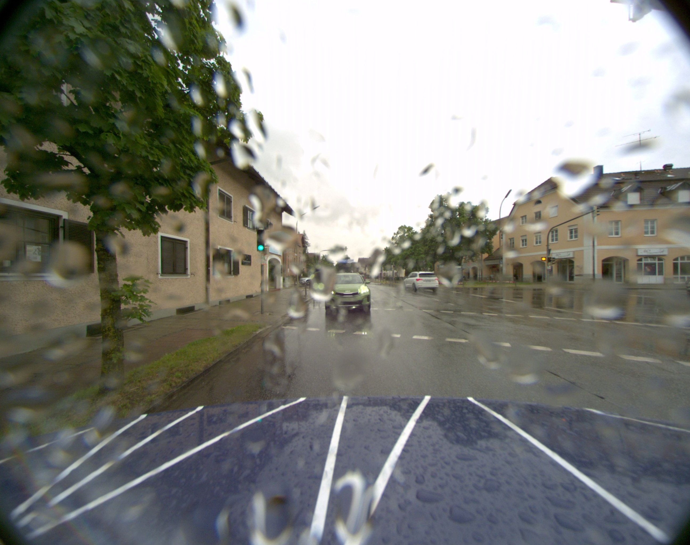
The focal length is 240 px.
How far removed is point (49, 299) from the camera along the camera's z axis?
485 cm

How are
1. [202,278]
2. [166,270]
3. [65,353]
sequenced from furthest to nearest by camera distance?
[202,278] → [166,270] → [65,353]

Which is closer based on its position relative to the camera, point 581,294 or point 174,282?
point 174,282

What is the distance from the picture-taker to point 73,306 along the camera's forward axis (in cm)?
528

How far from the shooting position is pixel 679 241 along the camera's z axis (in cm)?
2386

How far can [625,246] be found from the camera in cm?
2451

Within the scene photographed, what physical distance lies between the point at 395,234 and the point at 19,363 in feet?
220

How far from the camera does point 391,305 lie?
11.9m

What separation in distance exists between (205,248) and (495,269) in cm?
5325

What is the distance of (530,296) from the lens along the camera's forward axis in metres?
32.7

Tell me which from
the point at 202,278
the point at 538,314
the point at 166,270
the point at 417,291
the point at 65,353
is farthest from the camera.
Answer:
the point at 538,314

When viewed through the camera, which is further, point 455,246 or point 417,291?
point 455,246

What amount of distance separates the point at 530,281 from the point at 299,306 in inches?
1335

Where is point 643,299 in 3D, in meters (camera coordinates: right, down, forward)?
(30.13, 2.49, 24.54)

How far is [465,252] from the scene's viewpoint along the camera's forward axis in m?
32.9

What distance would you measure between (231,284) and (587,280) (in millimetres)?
33598

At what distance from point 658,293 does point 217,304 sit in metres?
39.5

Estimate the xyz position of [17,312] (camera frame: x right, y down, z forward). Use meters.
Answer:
(-5.96, 0.68, 4.40)

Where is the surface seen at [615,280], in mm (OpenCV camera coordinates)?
(28514, 581, 25657)

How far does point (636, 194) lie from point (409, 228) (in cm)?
4263

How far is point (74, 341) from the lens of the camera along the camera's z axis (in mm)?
5280

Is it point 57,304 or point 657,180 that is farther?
point 657,180

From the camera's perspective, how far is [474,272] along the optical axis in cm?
4609
